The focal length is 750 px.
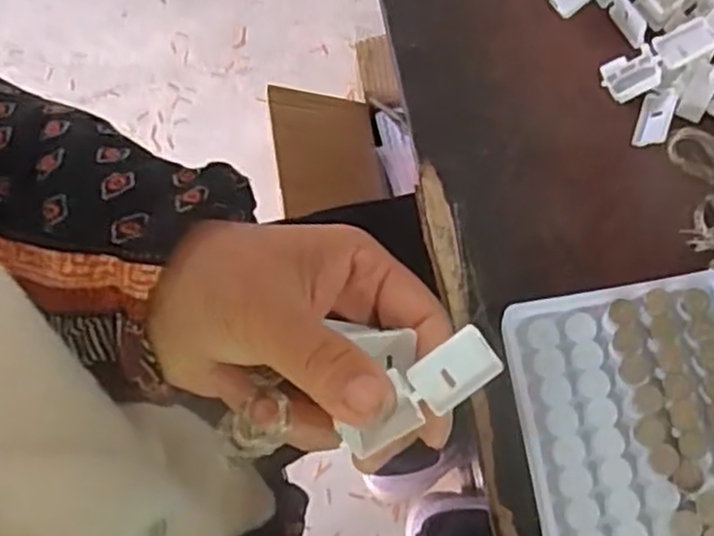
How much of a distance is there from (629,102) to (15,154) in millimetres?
267

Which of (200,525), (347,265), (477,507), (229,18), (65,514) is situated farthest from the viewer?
(229,18)

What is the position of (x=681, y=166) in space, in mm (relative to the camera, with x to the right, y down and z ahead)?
(154, -48, 336)

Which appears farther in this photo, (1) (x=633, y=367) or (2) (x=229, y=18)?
(2) (x=229, y=18)

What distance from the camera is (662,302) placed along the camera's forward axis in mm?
300

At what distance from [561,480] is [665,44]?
8.22 inches

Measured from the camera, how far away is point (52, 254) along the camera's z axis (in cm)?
27.7

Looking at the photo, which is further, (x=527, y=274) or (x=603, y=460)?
(x=527, y=274)

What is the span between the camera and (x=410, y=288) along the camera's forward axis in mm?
272

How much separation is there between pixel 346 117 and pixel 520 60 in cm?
61.9

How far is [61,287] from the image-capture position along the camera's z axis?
0.277 m

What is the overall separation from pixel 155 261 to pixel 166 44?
3.440ft

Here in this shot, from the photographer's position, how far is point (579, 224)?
339mm

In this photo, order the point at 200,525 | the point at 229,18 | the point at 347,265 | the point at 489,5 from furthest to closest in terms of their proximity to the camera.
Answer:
the point at 229,18
the point at 489,5
the point at 200,525
the point at 347,265

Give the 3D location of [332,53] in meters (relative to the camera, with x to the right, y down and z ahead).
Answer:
(-0.036, -0.336, 1.177)

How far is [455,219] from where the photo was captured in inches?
13.48

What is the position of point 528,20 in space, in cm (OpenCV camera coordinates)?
(8.7, -12.5, 36.6)

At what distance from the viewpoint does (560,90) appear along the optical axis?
354 mm

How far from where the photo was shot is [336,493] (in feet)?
3.295

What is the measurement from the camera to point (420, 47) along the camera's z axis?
0.370 meters

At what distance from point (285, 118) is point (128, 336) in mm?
714

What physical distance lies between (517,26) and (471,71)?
0.112 ft

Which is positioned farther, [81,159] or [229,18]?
[229,18]
